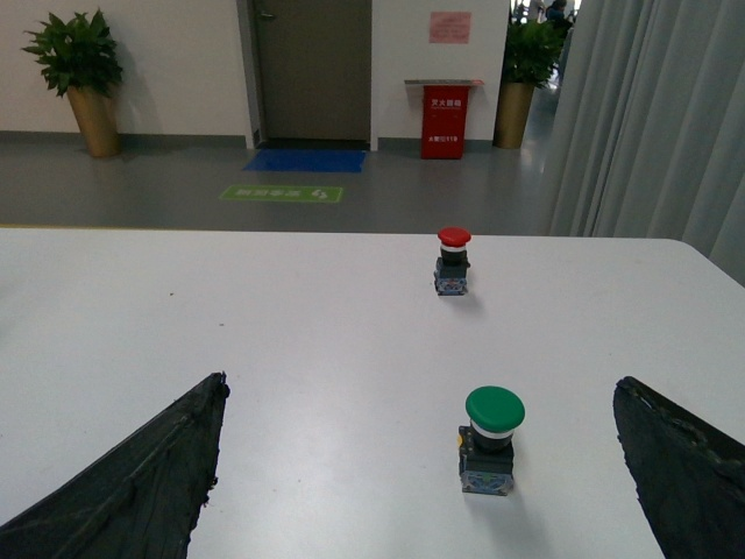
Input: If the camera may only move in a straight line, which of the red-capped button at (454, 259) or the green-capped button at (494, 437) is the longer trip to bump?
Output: the red-capped button
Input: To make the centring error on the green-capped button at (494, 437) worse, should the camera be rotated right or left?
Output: left
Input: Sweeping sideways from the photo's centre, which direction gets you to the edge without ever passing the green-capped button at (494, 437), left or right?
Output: left
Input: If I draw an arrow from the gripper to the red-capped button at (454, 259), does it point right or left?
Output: right
